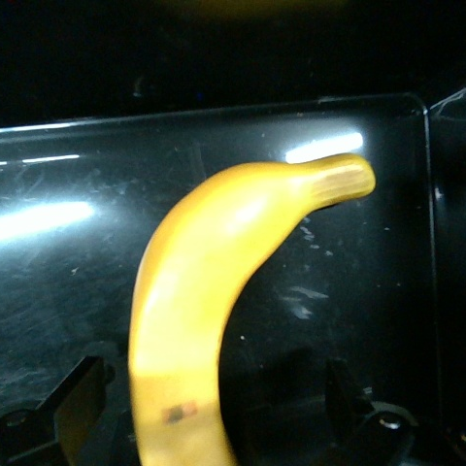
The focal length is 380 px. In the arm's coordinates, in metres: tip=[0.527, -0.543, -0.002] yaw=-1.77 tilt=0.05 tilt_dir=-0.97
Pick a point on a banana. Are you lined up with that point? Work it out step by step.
Banana: pixel (219, 233)
Spot straight below the gripper: (215, 379)
Error right in the picture ≈ 0.004 m
Error up in the picture ≈ 0.065 m
Picture right, in the arm's axes = (cos(yaw), sin(yaw)) = (cos(-1.77), sin(-1.77)) = (-0.198, -0.980)
Picture up, in the arm's axes = (-sin(yaw), cos(yaw)) = (0.980, -0.198)
Move = error right × picture right + error up × picture up = 0.004 × (-0.198, -0.980) + 0.065 × (0.980, -0.198) = (0.063, -0.017) m
Target = tip + move = (0.527, -0.543) + (0.063, -0.017) = (0.590, -0.560) m
Length of the move = √(0.063² + (-0.017)²) = 0.065 m
Lined up (within 0.02 m)? 0.065 ≥ 0.02, so no
